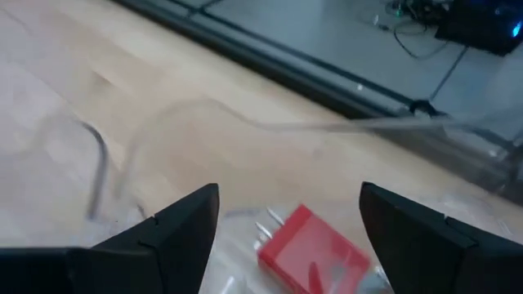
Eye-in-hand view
Input: right of the claw: the red block near (312,249)? (Y/N)
Output: Y
Input: Where is the red block near (312,249) vertically relative to where my hand is pointing, in the wrist camera image?
Output: Down: 2.3 inches
Input: What depth does the camera see the red block near (312,249) at?
Output: 6.3 inches
